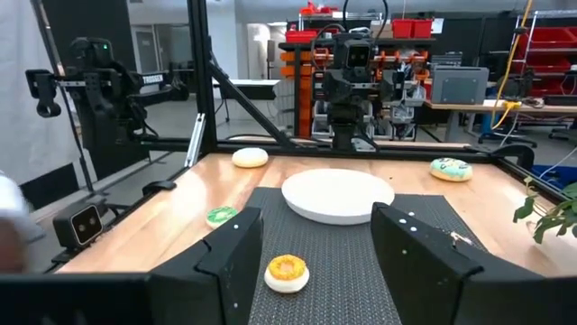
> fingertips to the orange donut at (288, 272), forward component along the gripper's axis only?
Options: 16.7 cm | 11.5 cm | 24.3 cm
16.7 cm
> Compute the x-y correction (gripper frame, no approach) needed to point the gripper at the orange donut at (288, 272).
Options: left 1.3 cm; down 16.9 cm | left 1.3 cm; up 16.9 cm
left 1.3 cm; down 16.9 cm
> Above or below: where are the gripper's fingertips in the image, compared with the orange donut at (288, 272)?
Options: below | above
above
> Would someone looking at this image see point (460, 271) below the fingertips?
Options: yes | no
yes
